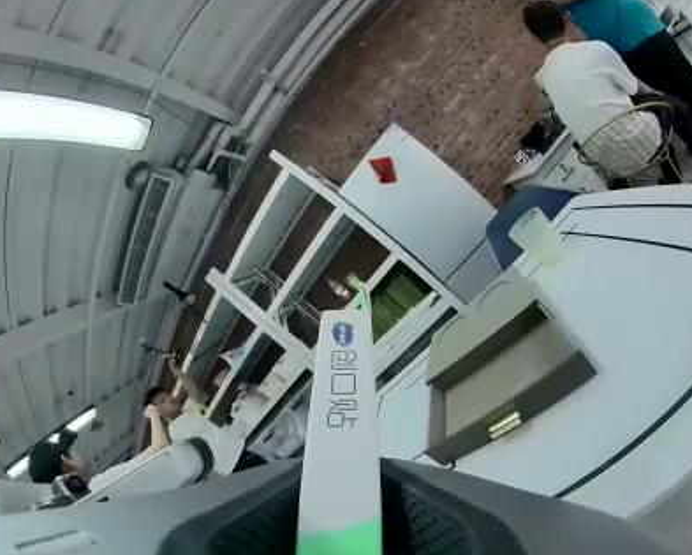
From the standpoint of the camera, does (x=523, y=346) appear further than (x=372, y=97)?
No

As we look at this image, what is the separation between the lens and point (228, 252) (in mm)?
2621

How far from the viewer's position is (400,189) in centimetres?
156.3

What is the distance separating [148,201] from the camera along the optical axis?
1.757 m

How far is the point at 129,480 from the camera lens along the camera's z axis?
10.1 centimetres

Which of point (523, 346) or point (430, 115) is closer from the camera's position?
point (523, 346)

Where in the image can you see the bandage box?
[338,434]

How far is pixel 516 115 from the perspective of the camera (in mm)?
1792

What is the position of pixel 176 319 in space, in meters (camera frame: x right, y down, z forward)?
(-2.126, 0.470, 2.982)

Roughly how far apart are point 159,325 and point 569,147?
4646 mm

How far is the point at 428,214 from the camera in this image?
5.086 ft

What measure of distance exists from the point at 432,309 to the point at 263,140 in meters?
2.002

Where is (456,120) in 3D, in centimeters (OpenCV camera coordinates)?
(85.7, -126.0, 192.6)

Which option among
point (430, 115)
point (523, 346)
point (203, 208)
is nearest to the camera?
point (523, 346)

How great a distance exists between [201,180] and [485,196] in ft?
7.362

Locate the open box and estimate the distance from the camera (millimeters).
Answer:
[502, 370], 359 millimeters

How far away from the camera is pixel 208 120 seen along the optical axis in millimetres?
2040

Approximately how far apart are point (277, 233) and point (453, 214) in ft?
4.586

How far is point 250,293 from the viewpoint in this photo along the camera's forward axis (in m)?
2.519
